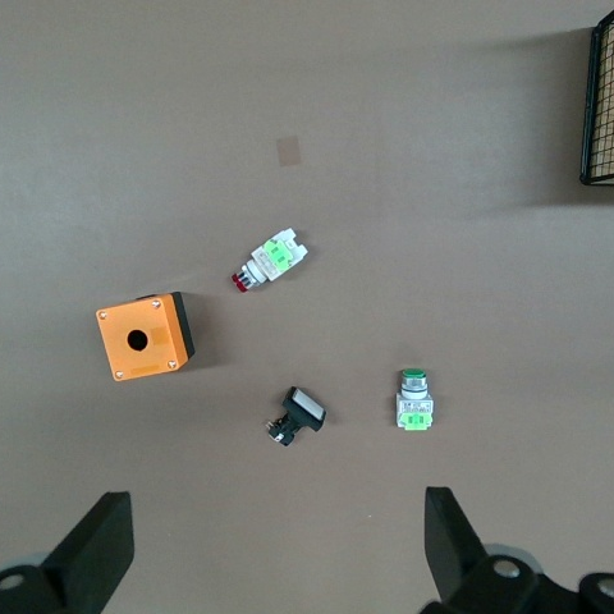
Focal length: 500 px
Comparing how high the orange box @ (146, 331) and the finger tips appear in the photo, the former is higher.
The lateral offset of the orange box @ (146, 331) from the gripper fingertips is 15.9 centimeters to the left.
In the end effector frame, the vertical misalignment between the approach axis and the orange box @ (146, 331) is 1.3 centimeters up.
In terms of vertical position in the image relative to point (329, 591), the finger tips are further up.
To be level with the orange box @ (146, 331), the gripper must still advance 33.7 centimeters.
